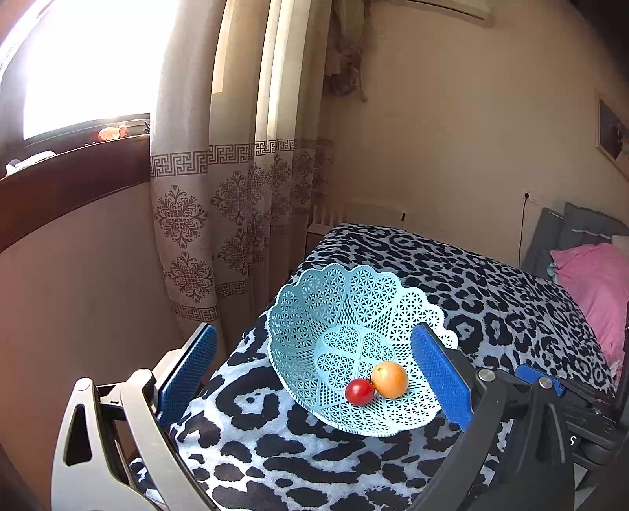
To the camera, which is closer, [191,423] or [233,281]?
[191,423]

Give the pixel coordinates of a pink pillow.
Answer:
(594, 291)

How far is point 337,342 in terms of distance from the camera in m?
0.278

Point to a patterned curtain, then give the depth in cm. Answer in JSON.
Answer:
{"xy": [197, 204], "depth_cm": 47.9}

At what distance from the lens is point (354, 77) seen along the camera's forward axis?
1187 mm

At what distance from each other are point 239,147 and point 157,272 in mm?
392

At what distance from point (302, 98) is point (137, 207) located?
893mm

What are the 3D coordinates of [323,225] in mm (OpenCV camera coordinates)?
(82, -241, 1806)

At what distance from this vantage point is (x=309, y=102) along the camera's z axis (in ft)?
3.465

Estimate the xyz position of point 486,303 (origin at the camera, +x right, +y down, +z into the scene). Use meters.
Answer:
(0.330, 0.087, 0.367)

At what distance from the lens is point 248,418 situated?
0.180 meters

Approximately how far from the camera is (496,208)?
53.19 inches

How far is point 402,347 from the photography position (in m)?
0.281

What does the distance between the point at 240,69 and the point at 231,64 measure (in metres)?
0.029

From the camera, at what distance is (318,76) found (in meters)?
1.018

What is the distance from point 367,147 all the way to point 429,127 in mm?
470

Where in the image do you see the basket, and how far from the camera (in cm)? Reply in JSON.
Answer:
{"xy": [307, 307], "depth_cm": 28.9}

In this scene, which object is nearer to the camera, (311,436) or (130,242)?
(311,436)

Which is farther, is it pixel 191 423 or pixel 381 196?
pixel 381 196

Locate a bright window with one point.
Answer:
(86, 67)

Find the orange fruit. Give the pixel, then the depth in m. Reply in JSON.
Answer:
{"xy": [389, 379], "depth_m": 0.210}

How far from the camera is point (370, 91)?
4.363 feet
